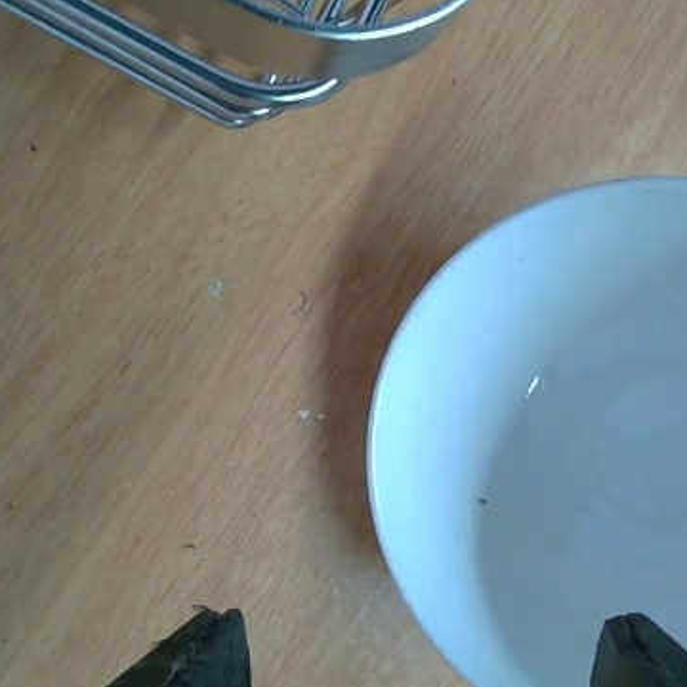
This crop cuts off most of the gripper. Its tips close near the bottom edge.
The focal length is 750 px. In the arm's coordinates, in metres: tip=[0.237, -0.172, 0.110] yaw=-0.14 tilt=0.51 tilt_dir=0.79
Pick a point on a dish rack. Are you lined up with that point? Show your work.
Dish rack: pixel (245, 27)
Spot straight below the gripper: (297, 500)
Gap right in the image: about -0.022 m
Gap up in the image: about 0.073 m
Image right, in the arm's axes = (cos(yaw), sin(yaw)) = (cos(-0.14), sin(-0.14)) = (0.990, -0.140)
Image up, in the arm's axes = (-sin(yaw), cos(yaw)) = (0.140, 0.990)
Move = gap right * image right + gap up * image up = -0.022 * (0.990, -0.140) + 0.073 * (0.140, 0.990) = (-0.012, 0.075) m
Goal = tip + move = (0.237, -0.172) + (-0.012, 0.075) = (0.225, -0.097) m
Distance to move = sqrt((-0.012)^2 + 0.075^2) = 0.076 m
Lined up (within 0.02 m)? 0.076 >= 0.02, so no
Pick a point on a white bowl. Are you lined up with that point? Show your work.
White bowl: pixel (670, 403)
Spot straight below the gripper: (297, 500)
Gap right in the image: about 0.096 m
Gap up in the image: about 0.026 m
Image right, in the arm's axes = (cos(yaw), sin(yaw)) = (cos(-0.14), sin(-0.14)) = (0.990, -0.140)
Image up, in the arm's axes = (-sin(yaw), cos(yaw)) = (0.140, 0.990)
Move = gap right * image right + gap up * image up = 0.096 * (0.990, -0.140) + 0.026 * (0.140, 0.990) = (0.099, 0.012) m
Goal = tip + move = (0.237, -0.172) + (0.099, 0.012) = (0.336, -0.160) m
Distance to move = sqrt(0.099^2 + 0.012^2) = 0.100 m
Lined up (within 0.02 m)? 0.100 >= 0.02, so no
